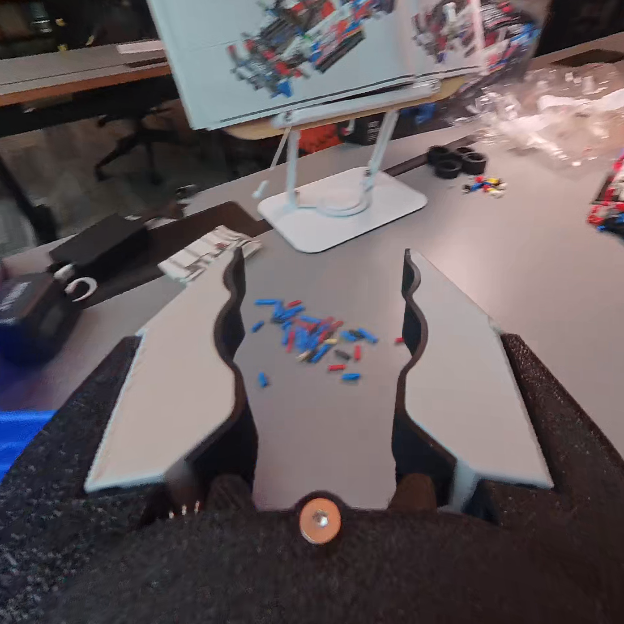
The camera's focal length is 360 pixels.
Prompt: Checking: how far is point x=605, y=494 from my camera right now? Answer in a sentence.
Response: The distance from the camera to point x=605, y=494 comes out to 5.8cm.

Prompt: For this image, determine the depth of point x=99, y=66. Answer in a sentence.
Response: The distance from the camera to point x=99, y=66 is 146.6cm.

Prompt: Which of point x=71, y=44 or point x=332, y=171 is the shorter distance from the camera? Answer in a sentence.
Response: Between point x=71, y=44 and point x=332, y=171, the one more in the foreground is point x=332, y=171.

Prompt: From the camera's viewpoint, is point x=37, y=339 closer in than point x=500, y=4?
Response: Yes

